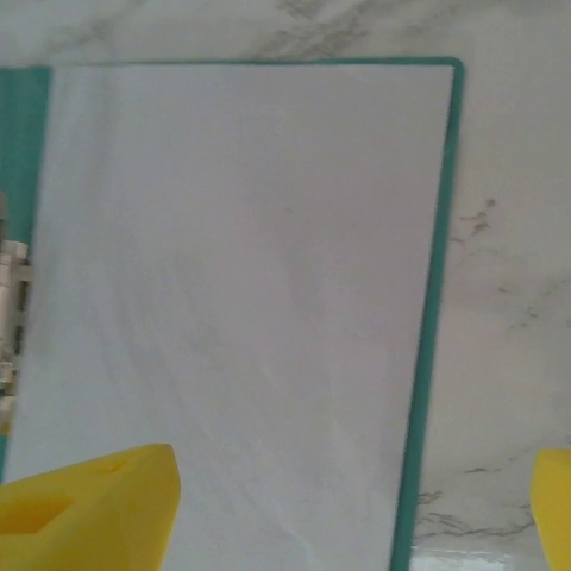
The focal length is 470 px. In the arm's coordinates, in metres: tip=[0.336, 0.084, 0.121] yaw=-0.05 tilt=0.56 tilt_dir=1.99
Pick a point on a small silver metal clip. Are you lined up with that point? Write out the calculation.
Small silver metal clip: pixel (12, 268)
Spot straight below the gripper: (425, 391)
Gap right in the picture ~ -0.225 m
Gap up in the picture ~ 0.058 m
Picture right, in the arm's axes = (cos(yaw), sin(yaw)) = (cos(-0.05), sin(-0.05)) = (0.999, -0.050)
Picture up, in the arm's axes = (-sin(yaw), cos(yaw)) = (0.050, 0.999)
Move = gap right * picture right + gap up * picture up = -0.225 * (0.999, -0.050) + 0.058 * (0.050, 0.999) = (-0.222, 0.069) m
Target = tip + move = (0.336, 0.084) + (-0.222, 0.069) = (0.114, 0.153) m
Length of the move = sqrt((-0.222)**2 + 0.069**2) = 0.232 m
Lined up (within 0.02 m)? 0.232 >= 0.02, so no
